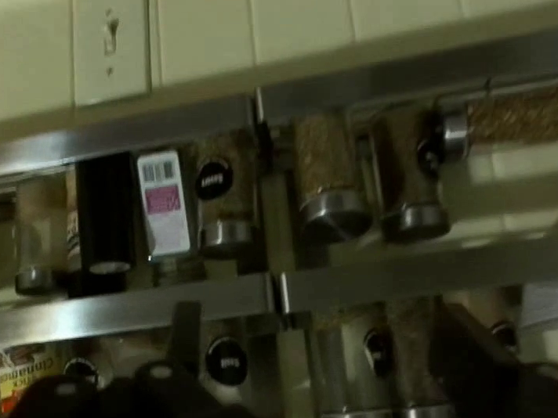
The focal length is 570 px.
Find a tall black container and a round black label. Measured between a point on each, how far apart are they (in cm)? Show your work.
Tall black container: pixel (106, 214), depth ≈ 39.6 cm
Round black label: pixel (227, 361), depth ≈ 34.6 cm
Difference across the image ≈ 12.4 cm
Depth difference = 39.6 − 34.6 = 5.0 cm
Total distance = √(difference across the image² + depth difference²) = √(12.4² + 5.0²) = 13.4 cm
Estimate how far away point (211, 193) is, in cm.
38.0
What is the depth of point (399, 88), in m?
0.36
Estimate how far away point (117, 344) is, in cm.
38.3
